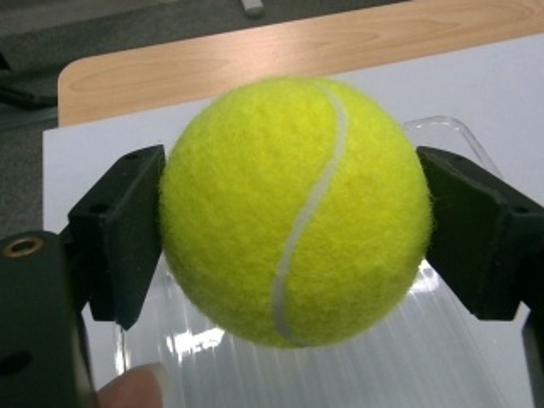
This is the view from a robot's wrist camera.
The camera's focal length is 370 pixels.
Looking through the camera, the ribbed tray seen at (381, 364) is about nineteen centimetres away.
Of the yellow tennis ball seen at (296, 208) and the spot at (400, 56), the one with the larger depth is the spot at (400, 56).
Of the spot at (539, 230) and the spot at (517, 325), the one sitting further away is the spot at (517, 325).
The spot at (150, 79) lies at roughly thirty-two centimetres from the camera.
